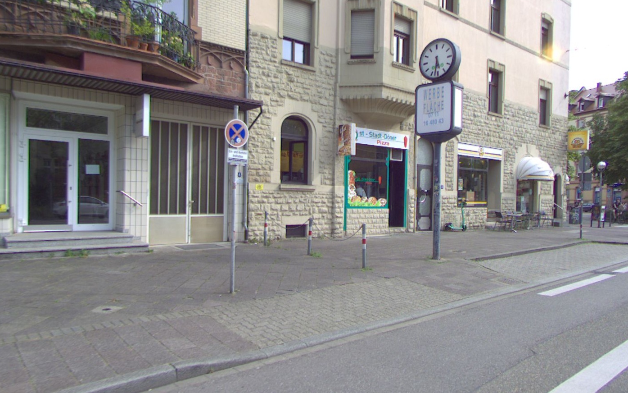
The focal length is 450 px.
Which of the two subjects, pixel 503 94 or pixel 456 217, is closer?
pixel 456 217

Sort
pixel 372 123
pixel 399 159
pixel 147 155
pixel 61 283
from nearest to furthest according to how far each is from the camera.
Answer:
1. pixel 61 283
2. pixel 147 155
3. pixel 372 123
4. pixel 399 159

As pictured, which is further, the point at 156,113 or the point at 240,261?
the point at 156,113

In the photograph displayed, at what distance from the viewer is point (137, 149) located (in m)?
10.3

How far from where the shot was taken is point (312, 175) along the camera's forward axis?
13.9m

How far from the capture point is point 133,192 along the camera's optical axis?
33.9ft

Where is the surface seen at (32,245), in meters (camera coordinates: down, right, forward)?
(0.92, -5.54, 8.52)

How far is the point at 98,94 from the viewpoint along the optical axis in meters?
9.79

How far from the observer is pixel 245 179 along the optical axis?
12.2 meters

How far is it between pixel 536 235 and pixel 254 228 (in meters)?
11.3

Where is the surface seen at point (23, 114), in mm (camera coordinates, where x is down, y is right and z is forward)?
(-1962, -7215, 10790)

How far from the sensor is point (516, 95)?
72.0ft

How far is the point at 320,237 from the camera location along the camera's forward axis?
45.2ft

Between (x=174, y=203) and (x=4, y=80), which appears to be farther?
(x=174, y=203)

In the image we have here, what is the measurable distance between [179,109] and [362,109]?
20.3 feet

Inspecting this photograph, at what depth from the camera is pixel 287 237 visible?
43.0ft

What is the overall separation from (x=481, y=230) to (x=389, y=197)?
493 centimetres

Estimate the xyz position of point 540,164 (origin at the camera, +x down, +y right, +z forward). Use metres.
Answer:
(-1.46, 10.79, 21.90)

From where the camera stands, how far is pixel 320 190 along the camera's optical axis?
14.0 meters

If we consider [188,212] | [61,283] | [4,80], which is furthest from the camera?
[188,212]

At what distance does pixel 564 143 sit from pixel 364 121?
15.8 m

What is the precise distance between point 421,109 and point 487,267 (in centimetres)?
391

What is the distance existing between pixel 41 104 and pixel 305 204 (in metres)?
7.32
